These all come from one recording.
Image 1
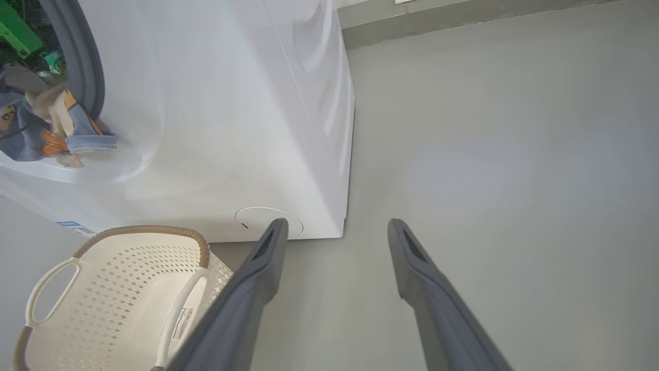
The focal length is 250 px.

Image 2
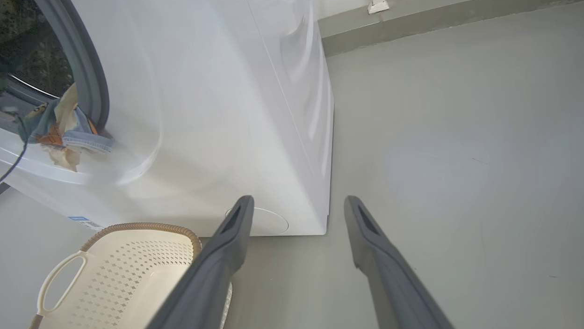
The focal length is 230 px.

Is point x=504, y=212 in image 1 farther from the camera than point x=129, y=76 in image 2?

Yes

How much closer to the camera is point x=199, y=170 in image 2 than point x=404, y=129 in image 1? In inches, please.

10.5 inches

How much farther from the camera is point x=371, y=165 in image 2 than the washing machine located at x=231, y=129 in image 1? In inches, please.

9.0 inches

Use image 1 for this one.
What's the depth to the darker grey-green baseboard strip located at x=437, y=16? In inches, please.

28.4 inches

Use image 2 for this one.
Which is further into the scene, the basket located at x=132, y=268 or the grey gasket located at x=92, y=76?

The basket

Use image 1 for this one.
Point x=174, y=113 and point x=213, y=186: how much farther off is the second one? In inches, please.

3.4 inches

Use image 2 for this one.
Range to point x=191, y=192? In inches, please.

12.6 inches

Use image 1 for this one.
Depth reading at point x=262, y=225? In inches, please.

15.2 inches

